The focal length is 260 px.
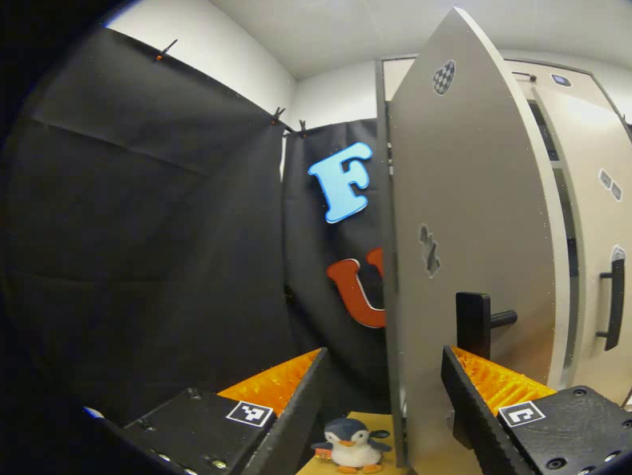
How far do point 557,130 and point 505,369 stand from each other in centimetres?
33.4

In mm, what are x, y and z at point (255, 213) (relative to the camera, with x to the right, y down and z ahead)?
(-211, -92, 874)

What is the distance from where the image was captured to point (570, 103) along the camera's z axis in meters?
0.187

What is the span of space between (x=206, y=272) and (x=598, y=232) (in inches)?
33.04

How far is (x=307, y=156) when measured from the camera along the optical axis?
41.38 inches

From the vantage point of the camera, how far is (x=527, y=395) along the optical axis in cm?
5.7

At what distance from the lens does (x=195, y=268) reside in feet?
2.184

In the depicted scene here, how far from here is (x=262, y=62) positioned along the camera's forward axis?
1.164 meters

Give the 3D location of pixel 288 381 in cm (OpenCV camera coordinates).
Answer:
(-1.8, 7.5, 10.5)

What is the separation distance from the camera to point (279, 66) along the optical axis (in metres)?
1.310

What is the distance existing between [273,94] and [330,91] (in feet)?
1.155

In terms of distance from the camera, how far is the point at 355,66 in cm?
134.0

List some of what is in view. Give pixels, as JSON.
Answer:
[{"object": "small penguin toy", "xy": [354, 444]}]

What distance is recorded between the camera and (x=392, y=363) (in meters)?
0.330

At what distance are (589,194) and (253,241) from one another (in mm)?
865

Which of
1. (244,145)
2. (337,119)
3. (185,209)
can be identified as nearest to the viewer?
(185,209)

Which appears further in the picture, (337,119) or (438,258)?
(337,119)

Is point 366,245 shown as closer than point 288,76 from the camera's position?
Yes
